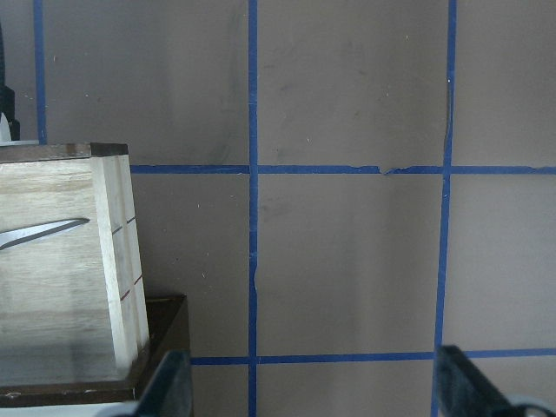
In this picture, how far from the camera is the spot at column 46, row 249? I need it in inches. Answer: About 14.4 inches.
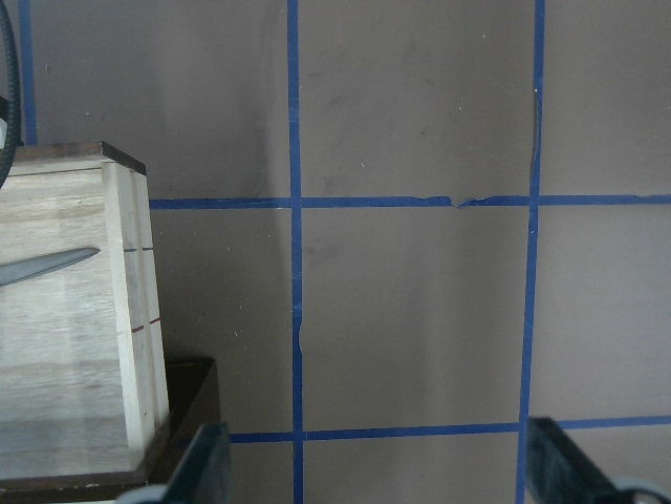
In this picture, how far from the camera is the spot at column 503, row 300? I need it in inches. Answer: About 19.6 inches.
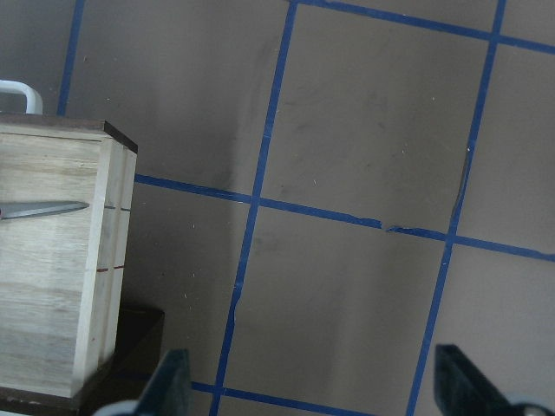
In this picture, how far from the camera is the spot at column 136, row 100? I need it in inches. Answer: About 18.6 inches.
